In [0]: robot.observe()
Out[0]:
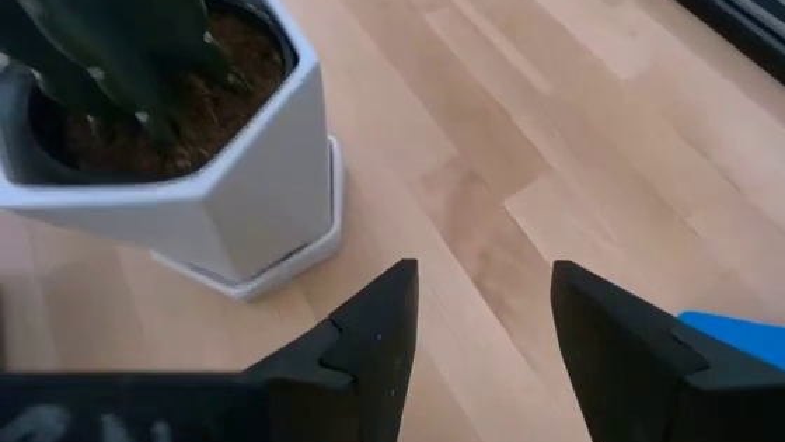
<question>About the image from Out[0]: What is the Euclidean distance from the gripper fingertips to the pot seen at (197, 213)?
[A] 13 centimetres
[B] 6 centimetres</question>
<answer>[A]</answer>
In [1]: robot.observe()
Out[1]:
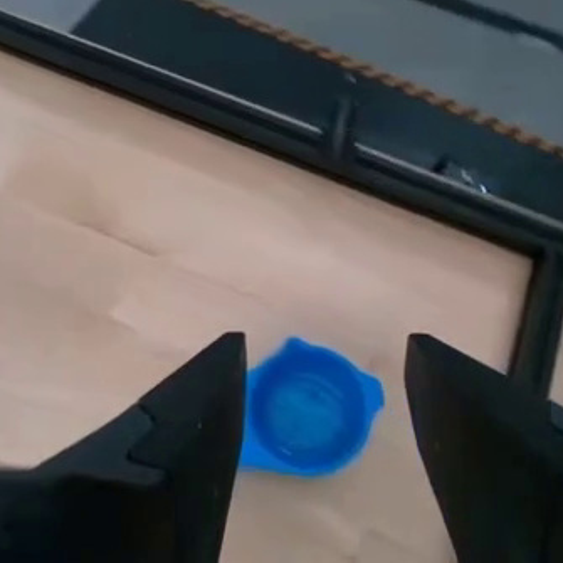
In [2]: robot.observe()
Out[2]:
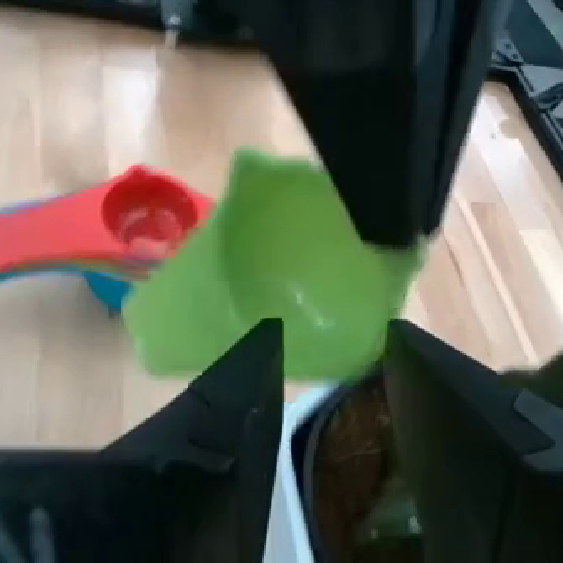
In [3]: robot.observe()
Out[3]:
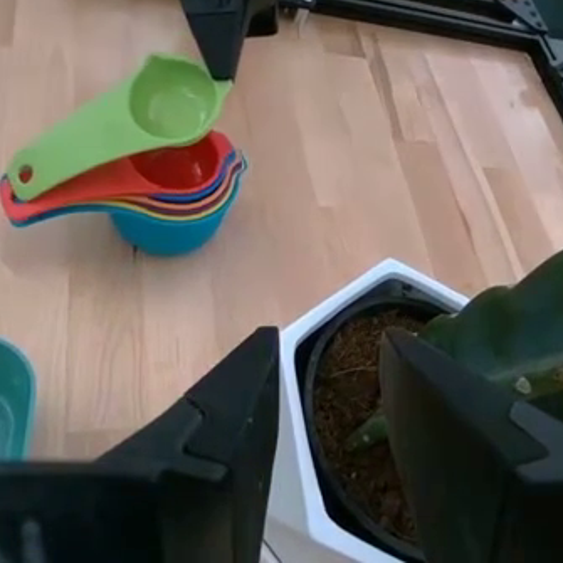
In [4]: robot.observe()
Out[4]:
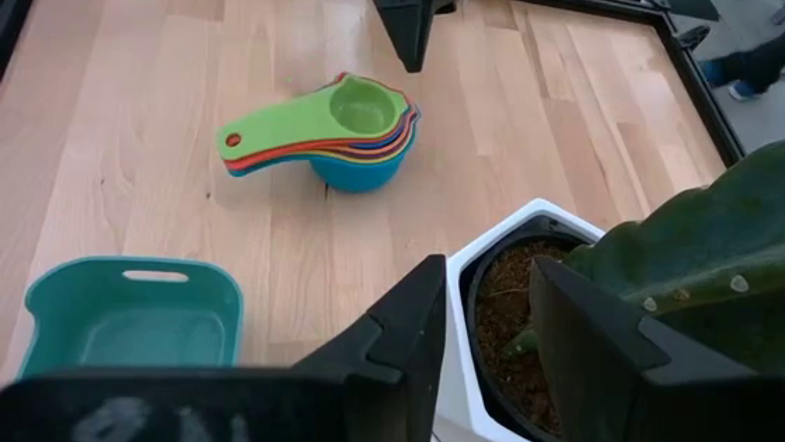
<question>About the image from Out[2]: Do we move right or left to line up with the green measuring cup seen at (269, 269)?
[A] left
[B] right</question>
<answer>[A]</answer>
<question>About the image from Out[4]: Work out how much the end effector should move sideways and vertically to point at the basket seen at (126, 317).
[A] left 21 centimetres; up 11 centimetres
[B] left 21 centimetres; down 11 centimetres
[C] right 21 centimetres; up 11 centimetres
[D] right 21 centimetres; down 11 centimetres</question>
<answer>[B]</answer>
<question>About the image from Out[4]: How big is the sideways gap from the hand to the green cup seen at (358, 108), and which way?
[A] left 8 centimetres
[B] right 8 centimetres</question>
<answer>[A]</answer>
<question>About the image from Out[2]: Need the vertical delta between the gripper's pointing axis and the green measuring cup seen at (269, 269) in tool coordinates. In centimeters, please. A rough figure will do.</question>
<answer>Up 1 centimetre</answer>
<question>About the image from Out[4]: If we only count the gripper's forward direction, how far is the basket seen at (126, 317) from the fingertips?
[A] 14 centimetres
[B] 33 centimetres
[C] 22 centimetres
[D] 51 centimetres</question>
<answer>[A]</answer>
